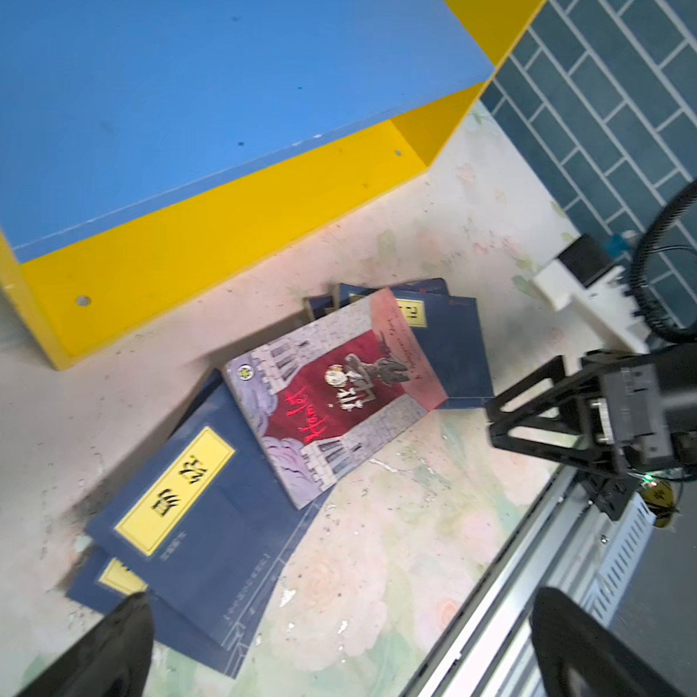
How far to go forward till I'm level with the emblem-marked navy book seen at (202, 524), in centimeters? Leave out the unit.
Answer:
15.9
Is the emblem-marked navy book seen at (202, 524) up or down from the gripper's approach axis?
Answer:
down
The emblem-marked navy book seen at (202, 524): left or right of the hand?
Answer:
left
